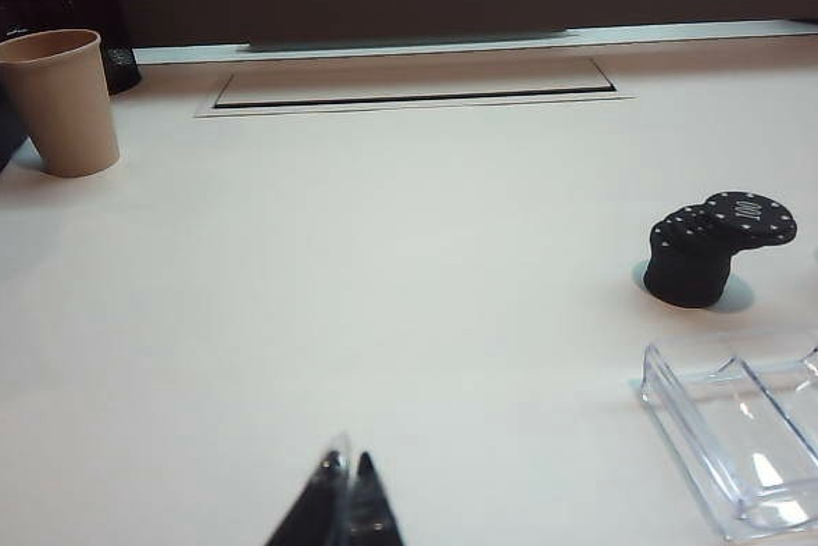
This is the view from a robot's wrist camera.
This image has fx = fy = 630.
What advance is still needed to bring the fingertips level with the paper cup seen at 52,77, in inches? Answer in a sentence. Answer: Measured along the approach axis, the fingertips are short of the paper cup seen at 52,77 by 14.1 inches.
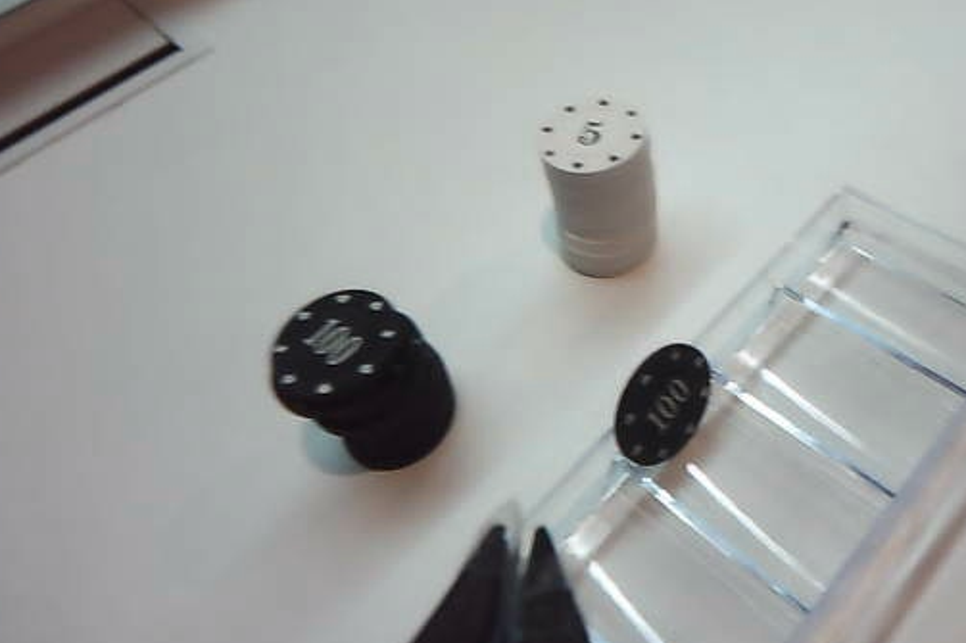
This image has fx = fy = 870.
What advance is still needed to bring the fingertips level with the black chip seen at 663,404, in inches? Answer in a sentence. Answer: Measured along the approach axis, the fingertips are short of the black chip seen at 663,404 by 5.3 inches.
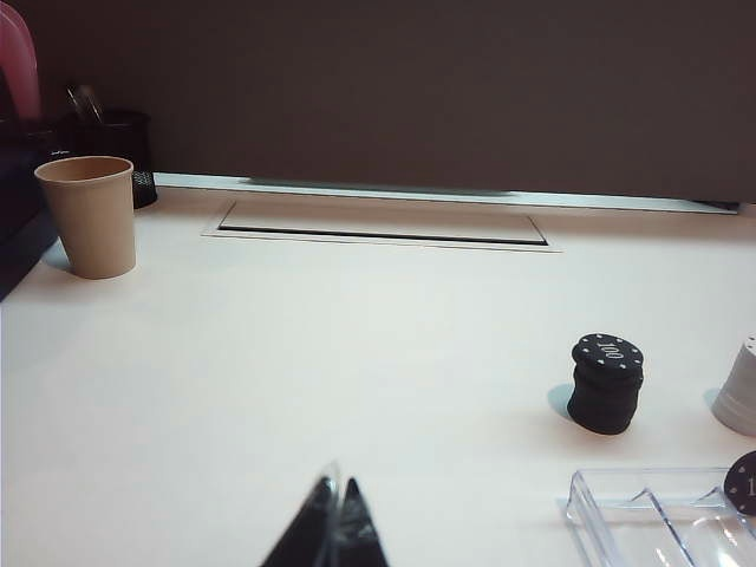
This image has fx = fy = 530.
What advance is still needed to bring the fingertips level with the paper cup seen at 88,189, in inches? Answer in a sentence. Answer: Measured along the approach axis, the fingertips are short of the paper cup seen at 88,189 by 13.8 inches.
